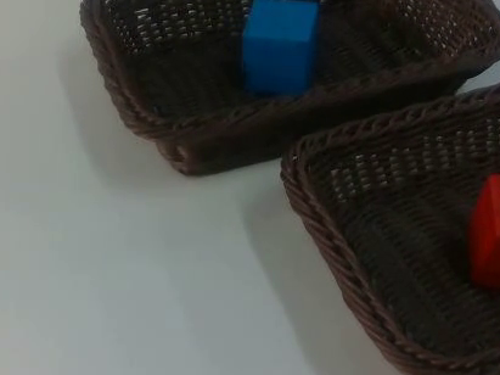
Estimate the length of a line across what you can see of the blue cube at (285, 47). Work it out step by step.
True size ≈ 5.3 cm
Opposite edges: (242, 44), (314, 50)
Apparent size = √((314 - 242)² + (50 - 44)²) = 72 px
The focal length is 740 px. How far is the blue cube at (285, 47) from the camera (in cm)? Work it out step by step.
Distance from the camera = focal length × true size / apparent size = 740 × 5.3 / 72 = 54.5 cm
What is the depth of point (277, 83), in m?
0.57
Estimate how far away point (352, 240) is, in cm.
49.0
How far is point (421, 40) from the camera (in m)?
0.61
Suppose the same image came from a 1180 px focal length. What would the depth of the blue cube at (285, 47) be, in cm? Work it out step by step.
Distance from the camera = focal length × true size / apparent size = 1180 × 5.3 / 72 = 86.9 cm
